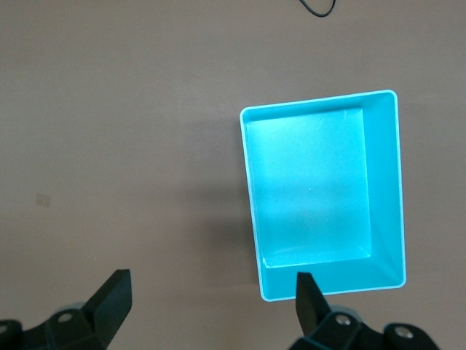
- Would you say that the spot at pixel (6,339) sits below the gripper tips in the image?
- Yes.
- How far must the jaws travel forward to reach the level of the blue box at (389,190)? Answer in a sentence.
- The blue box at (389,190) lies ahead of the gripper tips, along the gripper axis, by 0.308 metres.
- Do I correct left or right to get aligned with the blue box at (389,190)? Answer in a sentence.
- Compared with the jaws, the blue box at (389,190) is off to the right.
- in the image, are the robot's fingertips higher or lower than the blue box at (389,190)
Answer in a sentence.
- In the image, the robot's fingertips appear lower than the blue box at (389,190).
